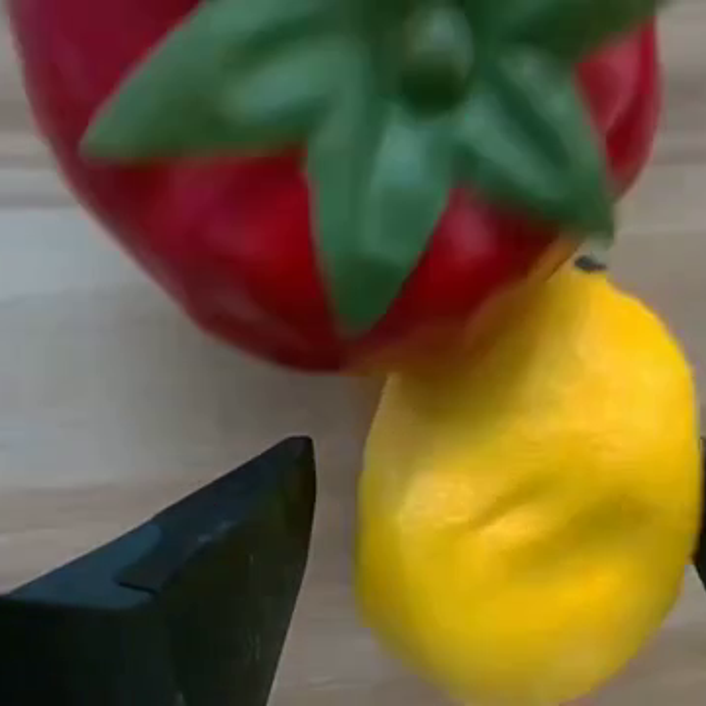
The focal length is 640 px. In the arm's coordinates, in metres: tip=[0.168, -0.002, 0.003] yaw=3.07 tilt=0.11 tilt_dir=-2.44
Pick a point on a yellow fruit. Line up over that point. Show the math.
Yellow fruit: pixel (532, 487)
Spot straight below the gripper: (506, 461)
Error right in the image ~ -0.002 m
Error up in the image ~ 0.010 m (as if seen from straight overhead; perspective puts the point's pixel below the landing spot)
Image right, in the arm's axes = (cos(yaw), sin(yaw)) = (cos(3.07), sin(3.07)) = (-0.997, 0.072)
Image up, in the arm's axes = (-sin(yaw), cos(yaw)) = (-0.072, -0.997)
Move = error right * image right + error up * image up = -0.002 * (-0.997, 0.072) + 0.010 * (-0.072, -0.997) = (0.001, -0.010) m
New position = tip + move = (0.168, -0.002) + (0.001, -0.010) = (0.169, -0.012) m
Distance to move = sqrt(0.001**2 + (-0.010)**2) = 0.010 m
Lined up before moving (within 0.02 m)? 0.010 < 0.02, so yes
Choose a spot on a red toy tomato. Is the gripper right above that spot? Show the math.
Red toy tomato: pixel (348, 165)
Spot straight below the gripper: (506, 461)
Error right in the image ~ -0.022 m
Error up in the image ~ 0.049 m
Image right, in the arm's axes = (cos(yaw), sin(yaw)) = (cos(3.07), sin(3.07)) = (-0.997, 0.072)
Image up, in the arm's axes = (-sin(yaw), cos(yaw)) = (-0.072, -0.997)
Move = error right * image right + error up * image up = -0.022 * (-0.997, 0.072) + 0.049 * (-0.072, -0.997) = (0.018, -0.050) m
New position = tip + move = (0.168, -0.002) + (0.018, -0.050) = (0.186, -0.052) m
Distance to move = sqrt(0.018**2 + (-0.050)**2) = 0.053 m
Lined up (within 0.02 m)? 0.053 >= 0.02, so no
